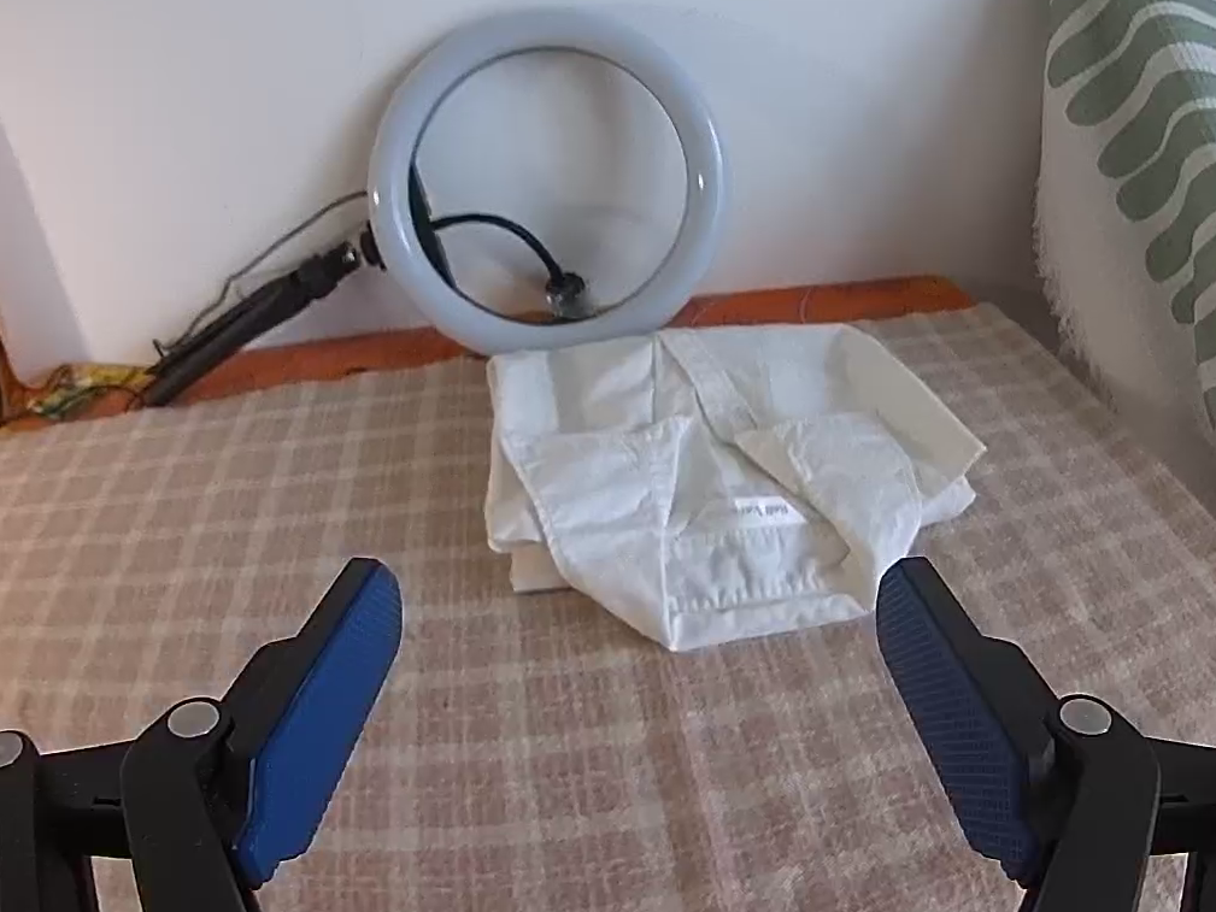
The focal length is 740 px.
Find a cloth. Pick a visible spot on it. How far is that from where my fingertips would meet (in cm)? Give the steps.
Where the fingertips would meet: at (645, 568), depth ≈ 12.9 cm
Cloth: at (723, 483), depth ≈ 38.4 cm
Forward = object depth - fingertip depth = 38.4 - 12.9 = 25.5 cm
Right of the fingertips ≈ 4.3 cm
Down from the fingertips ≈ 2.6 cm
Total distance = √(forward² + right² + down²) = √(25.5² + 4.3² + 2.6²) = 26.0 cm
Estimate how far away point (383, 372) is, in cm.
52.5
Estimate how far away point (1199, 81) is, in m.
0.37
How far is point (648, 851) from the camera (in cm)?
20.3
